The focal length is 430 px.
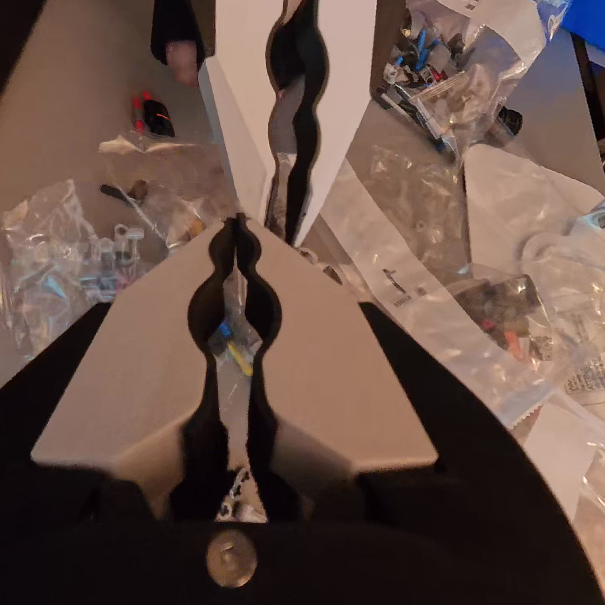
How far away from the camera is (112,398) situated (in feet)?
0.23

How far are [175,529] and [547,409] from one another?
0.27 m

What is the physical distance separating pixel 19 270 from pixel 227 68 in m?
0.14

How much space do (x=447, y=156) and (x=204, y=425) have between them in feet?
1.11

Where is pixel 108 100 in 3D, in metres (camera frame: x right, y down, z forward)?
(-0.120, -0.125, 0.236)

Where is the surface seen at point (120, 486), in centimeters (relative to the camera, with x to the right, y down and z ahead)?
(-2.6, 2.5, 5.9)

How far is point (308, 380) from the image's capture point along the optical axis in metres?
0.08

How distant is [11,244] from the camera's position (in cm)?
19.3

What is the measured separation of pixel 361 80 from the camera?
0.16 meters

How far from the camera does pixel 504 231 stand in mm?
356

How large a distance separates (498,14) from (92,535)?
0.42 metres

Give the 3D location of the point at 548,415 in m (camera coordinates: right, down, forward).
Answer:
(0.134, 0.061, 0.273)

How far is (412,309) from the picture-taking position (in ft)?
0.90

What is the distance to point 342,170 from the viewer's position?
0.29 meters

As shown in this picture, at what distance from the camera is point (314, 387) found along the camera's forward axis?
7.8 cm

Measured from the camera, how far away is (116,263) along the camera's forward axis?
212 mm
